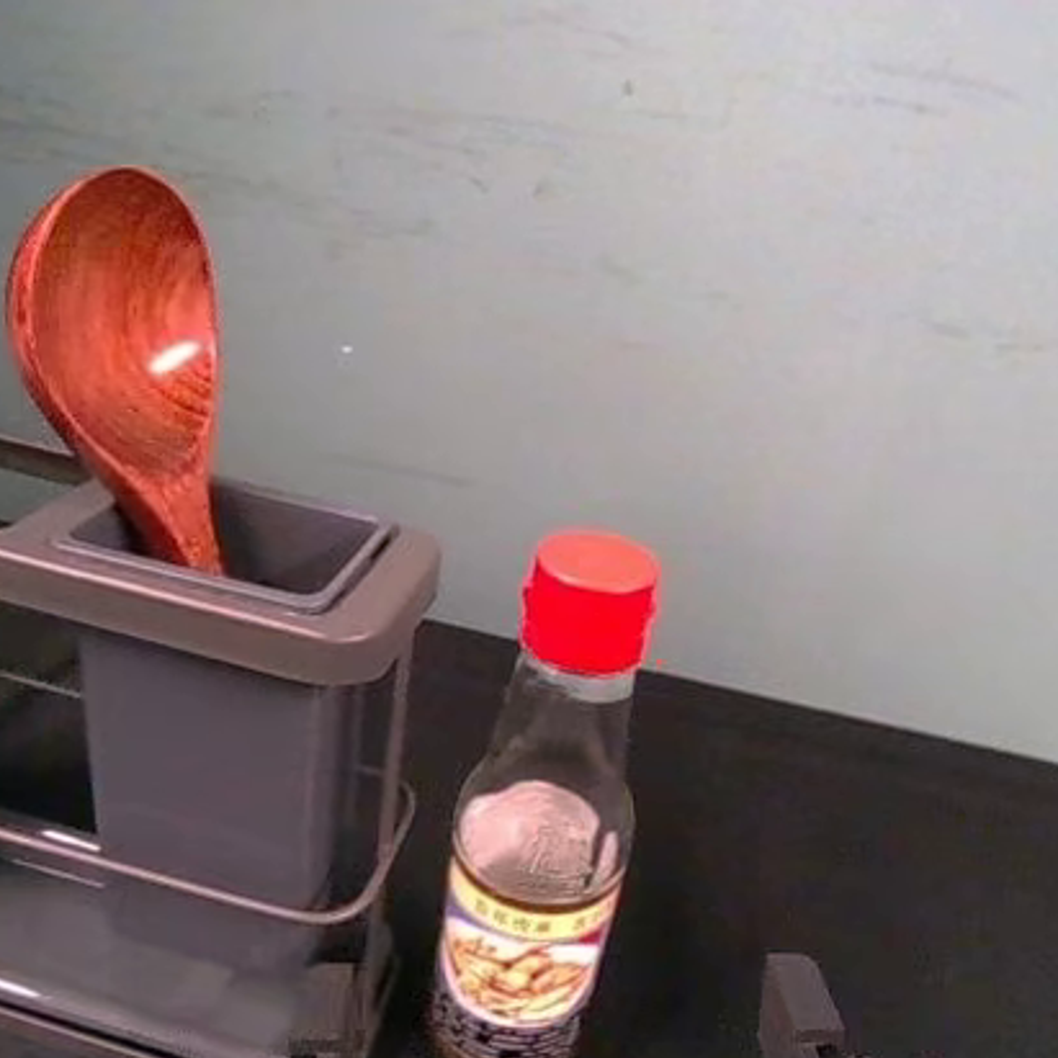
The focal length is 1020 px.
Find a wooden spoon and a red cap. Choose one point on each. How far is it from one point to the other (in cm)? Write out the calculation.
Wooden spoon: at (111, 289), depth: about 22.8 cm
Red cap: at (590, 590), depth: about 21.6 cm
Offset in the image plane: about 12.7 cm
Depth offset = 22.8 - 21.6 = 1.2 cm
Total distance = sqrt(offset in the image plane^2 + depth offset^2) = sqrt(12.7^2 + 1.2^2) = 12.8 cm
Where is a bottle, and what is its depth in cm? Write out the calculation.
Location: (547, 812)
Edge pixels: (463, 794), (631, 832)
Span in the image = sqrt((631 - 463)^2 + (832 - 794)^2) = 172 px
Real span: about 4.4 cm
Depth = focal length * real span / span in the image = 1020 * 4.4 / 172 = 26.1 cm
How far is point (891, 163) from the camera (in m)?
0.647
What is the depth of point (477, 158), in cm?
69.8
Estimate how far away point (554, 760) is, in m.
0.243
